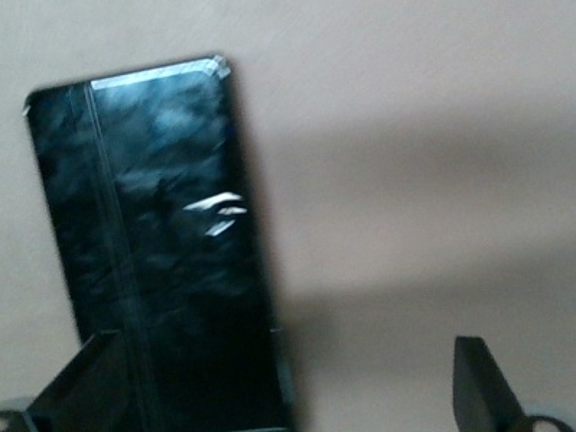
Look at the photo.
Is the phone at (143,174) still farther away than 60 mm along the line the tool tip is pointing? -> Nope
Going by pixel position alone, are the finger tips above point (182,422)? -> Yep
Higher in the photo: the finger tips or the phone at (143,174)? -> The phone at (143,174)
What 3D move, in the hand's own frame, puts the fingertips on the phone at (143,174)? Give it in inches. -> Left: 2.1 in, then up: 1.8 in, then forward: 1.4 in
